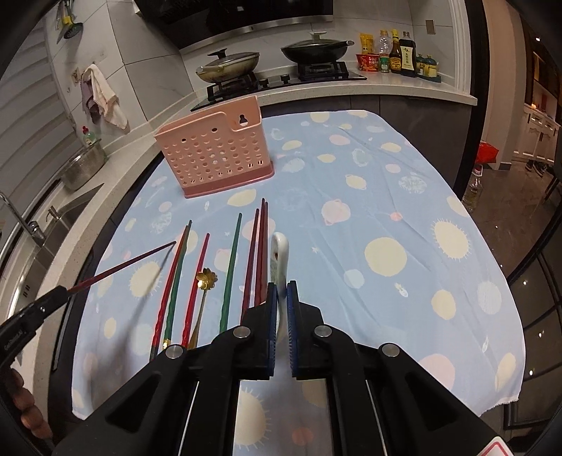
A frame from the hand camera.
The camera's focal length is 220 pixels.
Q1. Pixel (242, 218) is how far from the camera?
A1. 0.32 m

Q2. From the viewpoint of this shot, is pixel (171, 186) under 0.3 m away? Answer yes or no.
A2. no

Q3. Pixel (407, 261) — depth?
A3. 0.22 m

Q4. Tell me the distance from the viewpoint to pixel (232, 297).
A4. 0.24 m

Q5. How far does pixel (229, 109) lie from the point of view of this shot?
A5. 0.33 m

